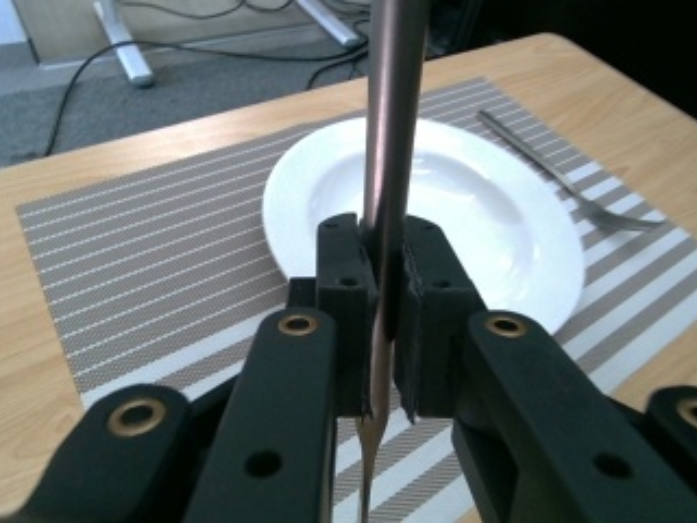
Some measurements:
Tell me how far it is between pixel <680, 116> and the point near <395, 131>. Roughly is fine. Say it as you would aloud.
fifty-seven centimetres

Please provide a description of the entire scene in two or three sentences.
A black gripper holds a slender metal utensil upright in front of a wooden table. On the table, a white plate rests on a grey and white striped placemat, with a fork-like metal utensil lying to its right. Cables and metal legs are visible on the grey floor in the background.

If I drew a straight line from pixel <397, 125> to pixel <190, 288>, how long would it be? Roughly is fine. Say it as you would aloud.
twenty-four centimetres

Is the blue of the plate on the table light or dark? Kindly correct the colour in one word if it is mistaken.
White.

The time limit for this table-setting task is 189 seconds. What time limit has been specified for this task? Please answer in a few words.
189 seconds.

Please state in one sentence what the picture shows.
The picture shows a black gripper grasping a thin metal utensil above a wooden table set with a white plate, a striped placemat and another utensil.

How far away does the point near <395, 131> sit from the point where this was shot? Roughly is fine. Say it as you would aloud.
eight centimetres

